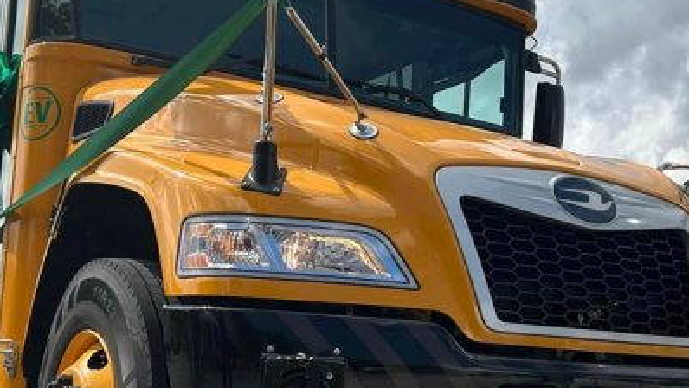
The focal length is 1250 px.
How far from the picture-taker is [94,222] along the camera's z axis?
4.20 metres

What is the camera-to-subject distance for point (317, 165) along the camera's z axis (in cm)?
354

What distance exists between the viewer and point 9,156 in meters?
4.63

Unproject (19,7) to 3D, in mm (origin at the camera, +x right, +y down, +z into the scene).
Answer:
(-1211, -696, 4775)

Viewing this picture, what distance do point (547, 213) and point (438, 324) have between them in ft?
1.65

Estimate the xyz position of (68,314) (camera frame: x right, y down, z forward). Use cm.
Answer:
(-82, 36, 378)

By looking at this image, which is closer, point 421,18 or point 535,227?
point 535,227

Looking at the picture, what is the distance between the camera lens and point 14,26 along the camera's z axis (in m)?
4.80

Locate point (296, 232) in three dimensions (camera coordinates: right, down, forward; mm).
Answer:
(-120, 99, 3196)

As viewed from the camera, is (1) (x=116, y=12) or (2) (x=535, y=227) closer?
(2) (x=535, y=227)

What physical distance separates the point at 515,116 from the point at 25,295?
2259 mm

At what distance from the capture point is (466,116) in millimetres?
5101

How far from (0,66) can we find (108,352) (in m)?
1.70

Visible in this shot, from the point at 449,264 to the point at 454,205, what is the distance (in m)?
0.18

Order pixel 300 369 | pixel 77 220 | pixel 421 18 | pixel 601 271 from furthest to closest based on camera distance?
pixel 421 18
pixel 77 220
pixel 601 271
pixel 300 369

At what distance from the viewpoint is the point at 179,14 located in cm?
458

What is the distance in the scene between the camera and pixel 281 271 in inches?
124

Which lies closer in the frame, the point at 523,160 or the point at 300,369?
the point at 300,369

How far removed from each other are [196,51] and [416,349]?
1.24 metres

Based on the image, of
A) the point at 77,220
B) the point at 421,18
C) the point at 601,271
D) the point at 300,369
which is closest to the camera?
the point at 300,369

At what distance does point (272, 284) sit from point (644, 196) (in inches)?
52.0

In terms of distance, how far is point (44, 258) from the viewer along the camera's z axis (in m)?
4.29

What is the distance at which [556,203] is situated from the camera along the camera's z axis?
3540 mm
